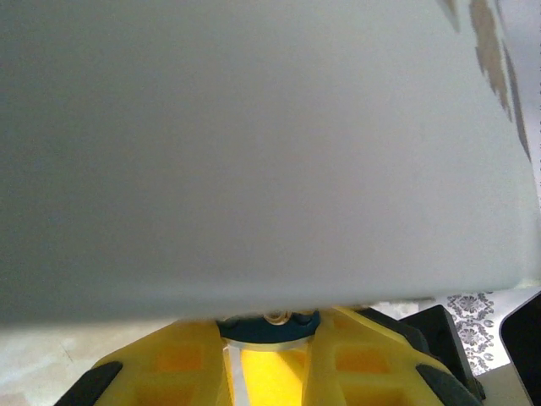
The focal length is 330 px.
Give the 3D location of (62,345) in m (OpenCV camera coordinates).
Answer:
(-0.071, 0.049, 0.115)

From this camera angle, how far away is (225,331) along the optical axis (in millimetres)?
76

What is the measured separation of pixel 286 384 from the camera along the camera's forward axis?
3.49 inches

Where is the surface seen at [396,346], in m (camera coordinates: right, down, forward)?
(0.028, 0.030, 0.070)

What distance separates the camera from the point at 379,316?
0.423 ft

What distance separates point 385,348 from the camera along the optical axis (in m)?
0.069

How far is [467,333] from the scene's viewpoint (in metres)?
0.585

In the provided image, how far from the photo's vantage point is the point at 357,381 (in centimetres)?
5.9

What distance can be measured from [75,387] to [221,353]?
26mm

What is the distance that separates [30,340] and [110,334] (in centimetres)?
2.8

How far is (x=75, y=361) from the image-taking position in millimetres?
119

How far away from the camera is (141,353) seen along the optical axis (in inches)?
2.62

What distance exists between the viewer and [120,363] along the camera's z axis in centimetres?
6.3

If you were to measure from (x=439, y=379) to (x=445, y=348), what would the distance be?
3.88 inches

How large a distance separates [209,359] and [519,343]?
0.375ft

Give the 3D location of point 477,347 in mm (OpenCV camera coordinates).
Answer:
(374, 249, 579)
